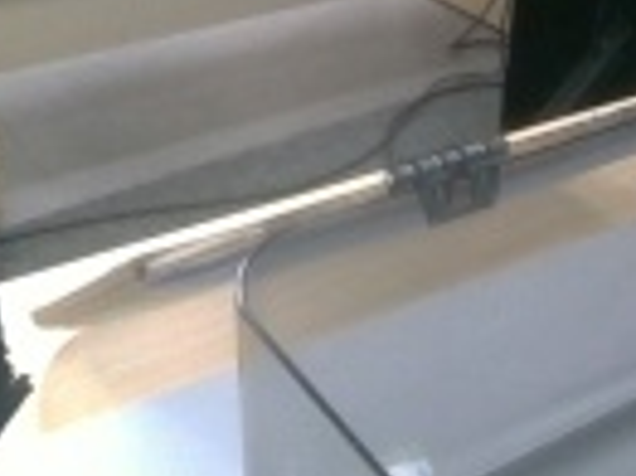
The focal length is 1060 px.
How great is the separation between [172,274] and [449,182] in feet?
0.208

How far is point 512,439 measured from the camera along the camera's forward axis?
0.294 meters

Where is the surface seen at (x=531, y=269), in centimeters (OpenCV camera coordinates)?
(5.3, 0.7, 26.2)

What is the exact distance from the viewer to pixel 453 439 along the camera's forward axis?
28.3 cm

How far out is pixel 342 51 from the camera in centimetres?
210.7

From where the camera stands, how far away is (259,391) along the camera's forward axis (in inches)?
7.47

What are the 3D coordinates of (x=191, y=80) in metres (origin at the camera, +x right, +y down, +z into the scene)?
(-0.235, -0.299, 1.978)

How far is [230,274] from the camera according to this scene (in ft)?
0.683

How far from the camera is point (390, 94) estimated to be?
195.4 centimetres

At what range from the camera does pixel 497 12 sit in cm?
214.1

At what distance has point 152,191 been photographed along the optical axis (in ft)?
5.504

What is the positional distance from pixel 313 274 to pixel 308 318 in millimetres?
11

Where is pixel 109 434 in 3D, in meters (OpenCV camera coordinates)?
(-0.056, 0.052, 0.295)

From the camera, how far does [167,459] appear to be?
28.8cm

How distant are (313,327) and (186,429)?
0.080 m

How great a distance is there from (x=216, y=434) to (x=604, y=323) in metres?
0.110
